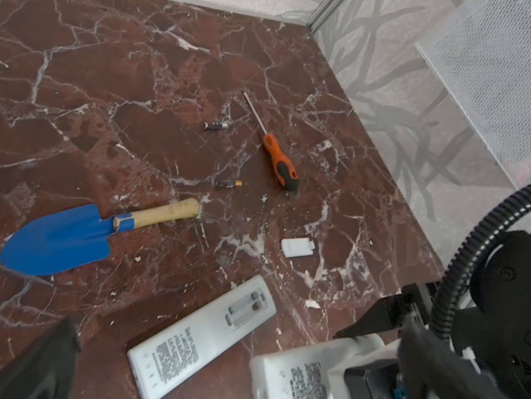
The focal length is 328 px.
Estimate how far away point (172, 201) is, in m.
0.43
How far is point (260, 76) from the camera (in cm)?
67.2
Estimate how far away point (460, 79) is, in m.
0.69
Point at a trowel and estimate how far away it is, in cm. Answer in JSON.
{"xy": [74, 236], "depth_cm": 34.0}
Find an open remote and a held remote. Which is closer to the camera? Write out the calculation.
Open remote: pixel (201, 344), depth: about 34.8 cm
Held remote: pixel (293, 394), depth: about 20.3 cm
Depths: 20.3 < 34.8
Closer to the camera: held remote
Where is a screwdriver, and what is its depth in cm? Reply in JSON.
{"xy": [277, 161], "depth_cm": 54.9}
